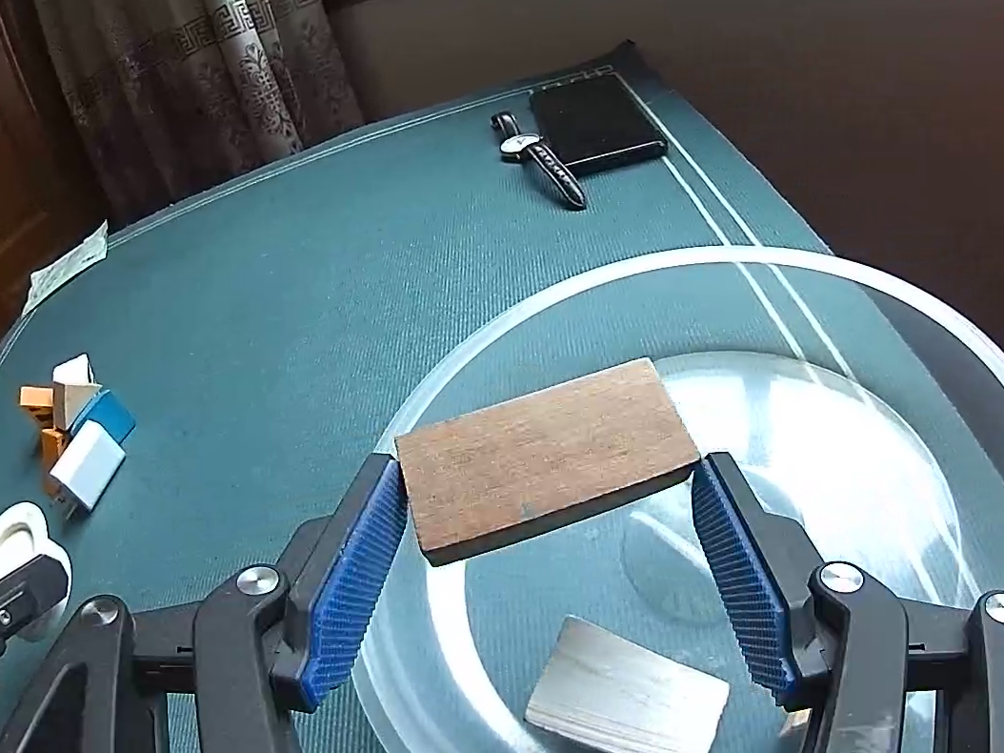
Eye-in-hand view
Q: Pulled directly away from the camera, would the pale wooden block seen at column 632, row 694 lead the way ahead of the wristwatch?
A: no
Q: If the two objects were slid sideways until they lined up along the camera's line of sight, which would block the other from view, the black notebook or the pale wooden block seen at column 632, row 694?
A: the pale wooden block
